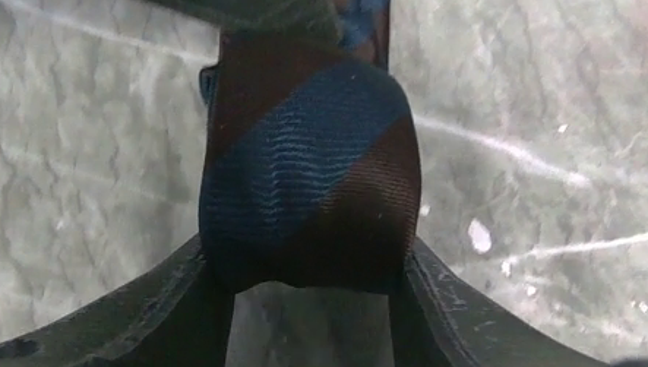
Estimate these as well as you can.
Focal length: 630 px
- Not the pixel distance, the real one: how far is the spot at <62, 240> from the spot at <129, 2>? Answer in centimeters.
- Approx. 7.0 cm
- I'd like the distance from the camera to the spot at <62, 240>. Answer in centimeters.
- Approx. 16.5 cm
- Please determine how far apart the spot at <353, 117> and the spot at <164, 358> are. Answer in centimeters.
- Approx. 6.1 cm
- In the actual world, the spot at <46, 6> is how far from the spot at <419, 63>? Answer in centimeters.
- Approx. 10.8 cm
- depth from camera for the spot at <129, 2>
Answer in centimeters.
- Approx. 18.1 cm
- From this vantage point, how far off is the spot at <46, 6>? Answer in centimeters.
- Approx. 18.1 cm
- What's the depth of the spot at <644, 291> in this frame? Answer in centimeters.
- Approx. 15.8 cm
